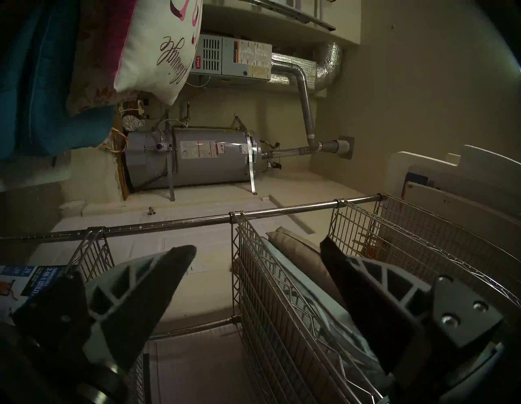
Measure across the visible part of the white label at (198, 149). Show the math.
Real span ≈ 38.9 cm
Edge pixels: (180, 149), (218, 149)
Span in the image = 218 − 180 = 38 px
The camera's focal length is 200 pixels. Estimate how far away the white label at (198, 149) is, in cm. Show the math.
Distance from the camera = focal length × real span / span in the image = 200 × 38.9 / 38 = 204.7 cm
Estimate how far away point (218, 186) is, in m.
2.333
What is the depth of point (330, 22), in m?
1.811
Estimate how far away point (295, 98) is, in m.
2.713
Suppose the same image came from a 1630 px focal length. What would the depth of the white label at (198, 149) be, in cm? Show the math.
Distance from the camera = focal length × real span / span in the image = 1630 × 38.9 / 38 = 1668.6 cm
